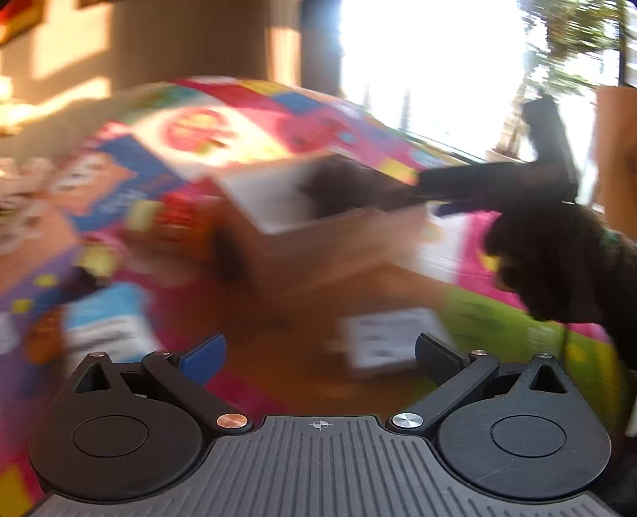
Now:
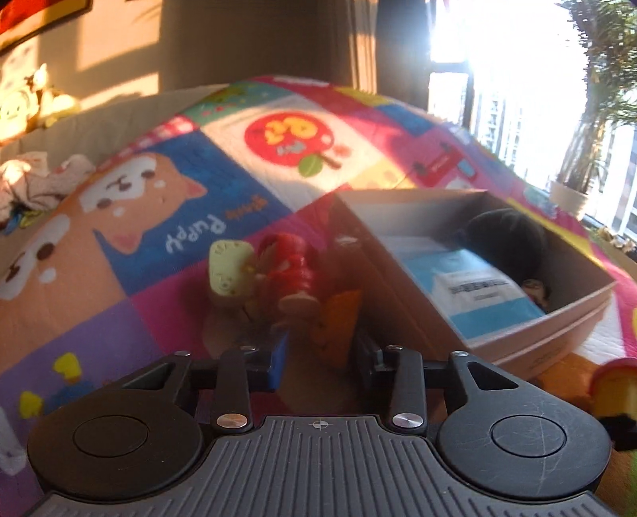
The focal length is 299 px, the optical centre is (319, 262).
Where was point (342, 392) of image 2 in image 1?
[190, 274]
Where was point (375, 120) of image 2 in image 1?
[267, 107]
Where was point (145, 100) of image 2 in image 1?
[93, 104]
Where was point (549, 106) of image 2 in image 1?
[486, 80]
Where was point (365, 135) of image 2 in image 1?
[254, 121]
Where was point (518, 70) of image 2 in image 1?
[455, 47]
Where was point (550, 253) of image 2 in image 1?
[365, 187]
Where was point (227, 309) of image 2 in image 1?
[138, 241]
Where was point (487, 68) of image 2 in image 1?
[426, 46]
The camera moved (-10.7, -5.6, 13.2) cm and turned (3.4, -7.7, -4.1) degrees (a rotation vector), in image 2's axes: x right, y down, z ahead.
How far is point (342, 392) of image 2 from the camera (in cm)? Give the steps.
Match in image 1: (190, 274)
Lens distortion: too large to triangulate
Depth by eye: about 16.6 cm
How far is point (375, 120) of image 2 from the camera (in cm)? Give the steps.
Match in image 1: (267, 107)
Lens distortion: too large to triangulate
Depth by eye: about 46.3 cm
